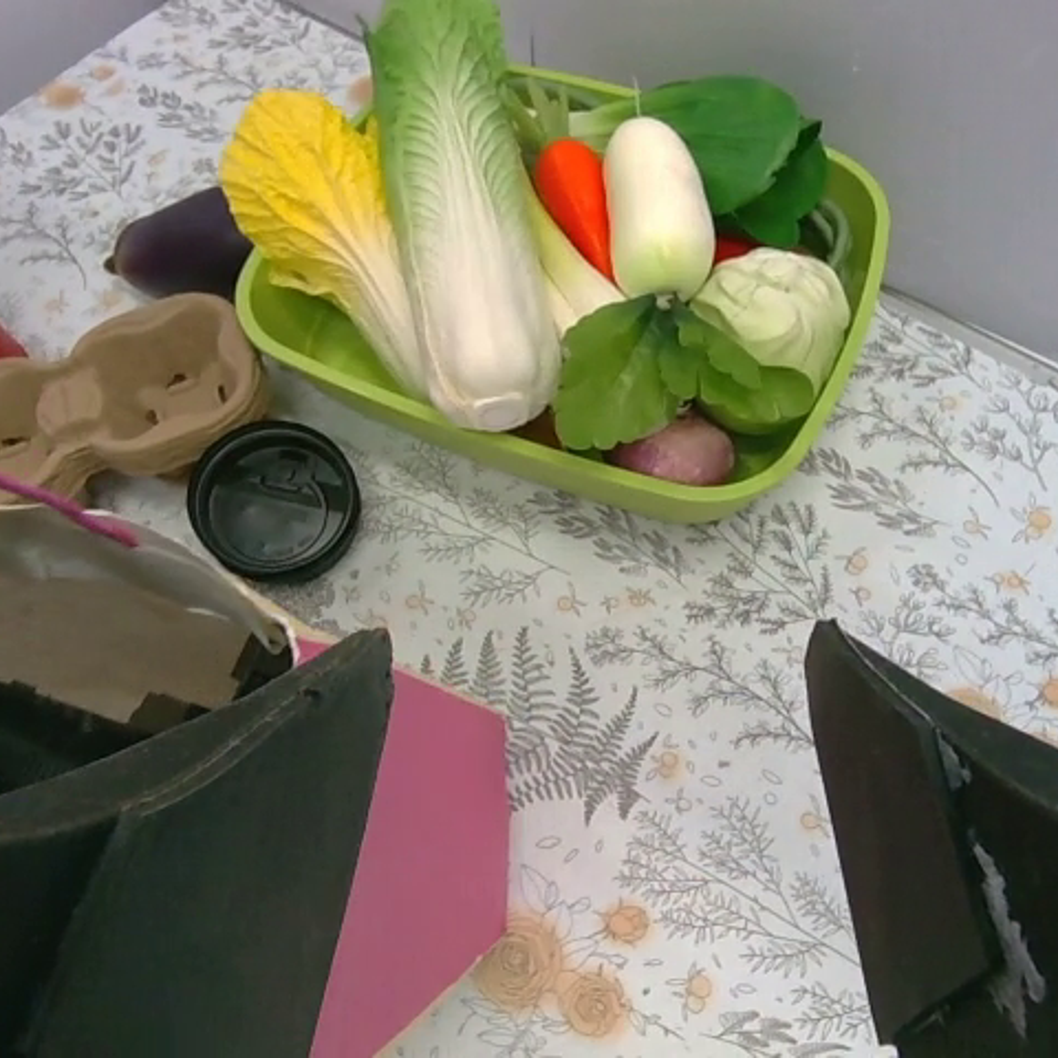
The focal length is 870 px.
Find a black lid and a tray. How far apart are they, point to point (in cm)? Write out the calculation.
Black lid: at (276, 497), depth ≈ 50.6 cm
Tray: at (289, 325), depth ≈ 54.7 cm
Gap in the image plane ≈ 11.1 cm
Depth gap = 54.7 − 50.6 = 4.1 cm
Straight-line distance = √(gap in the image plane² + depth gap²) = √(11.1² + 4.1²) = 11.8 cm
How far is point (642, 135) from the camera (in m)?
0.476
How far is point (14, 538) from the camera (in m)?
0.235
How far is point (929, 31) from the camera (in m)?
0.466
